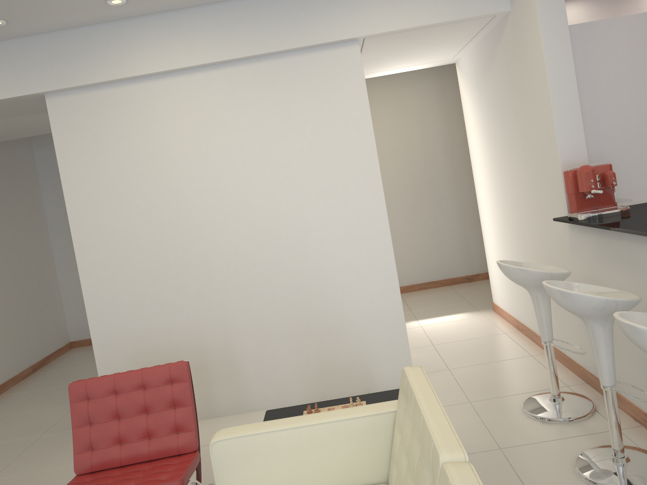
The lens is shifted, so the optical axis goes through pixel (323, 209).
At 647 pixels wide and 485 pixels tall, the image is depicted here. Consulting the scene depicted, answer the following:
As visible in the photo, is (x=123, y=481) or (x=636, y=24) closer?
(x=123, y=481)

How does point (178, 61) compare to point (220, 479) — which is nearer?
point (220, 479)

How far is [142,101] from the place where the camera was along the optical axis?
438cm

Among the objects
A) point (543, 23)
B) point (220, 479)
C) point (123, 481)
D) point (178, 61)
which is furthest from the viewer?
point (178, 61)

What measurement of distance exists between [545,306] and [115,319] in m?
3.21

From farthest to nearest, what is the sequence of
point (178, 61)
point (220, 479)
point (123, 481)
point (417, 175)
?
point (417, 175), point (178, 61), point (123, 481), point (220, 479)

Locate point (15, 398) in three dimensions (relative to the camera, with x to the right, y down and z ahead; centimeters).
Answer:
(-328, 202, 596)

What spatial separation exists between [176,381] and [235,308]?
120 centimetres

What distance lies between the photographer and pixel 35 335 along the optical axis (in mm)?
7116

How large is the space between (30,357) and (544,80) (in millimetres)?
6593

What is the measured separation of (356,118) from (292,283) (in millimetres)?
1397

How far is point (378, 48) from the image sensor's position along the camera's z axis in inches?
188

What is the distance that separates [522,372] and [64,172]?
12.8 ft

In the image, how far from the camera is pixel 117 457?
10.3 feet

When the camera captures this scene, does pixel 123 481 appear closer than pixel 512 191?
Yes

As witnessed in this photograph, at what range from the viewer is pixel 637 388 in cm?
294

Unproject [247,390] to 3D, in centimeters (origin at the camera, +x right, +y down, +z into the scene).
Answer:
(-61, 145, 447)

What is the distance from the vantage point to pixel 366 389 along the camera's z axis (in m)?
4.47

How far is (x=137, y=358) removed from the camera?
14.7 ft

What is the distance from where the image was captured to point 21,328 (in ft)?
22.5

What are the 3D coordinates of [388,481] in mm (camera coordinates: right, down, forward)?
(267, 1124, 2309)

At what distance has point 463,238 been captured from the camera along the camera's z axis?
7850 millimetres

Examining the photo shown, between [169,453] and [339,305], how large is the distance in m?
1.74
